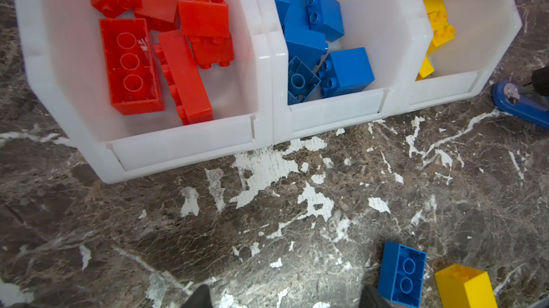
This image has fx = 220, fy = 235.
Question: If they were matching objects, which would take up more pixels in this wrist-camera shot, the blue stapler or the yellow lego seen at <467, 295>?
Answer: the yellow lego

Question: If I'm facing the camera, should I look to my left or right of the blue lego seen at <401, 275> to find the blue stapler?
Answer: left

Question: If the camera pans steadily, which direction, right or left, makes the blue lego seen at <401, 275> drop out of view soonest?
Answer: left

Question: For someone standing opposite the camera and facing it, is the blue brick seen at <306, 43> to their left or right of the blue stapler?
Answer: right

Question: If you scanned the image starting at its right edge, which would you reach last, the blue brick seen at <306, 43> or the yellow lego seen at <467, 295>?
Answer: the blue brick

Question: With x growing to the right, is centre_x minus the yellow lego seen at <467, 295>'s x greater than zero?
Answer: no

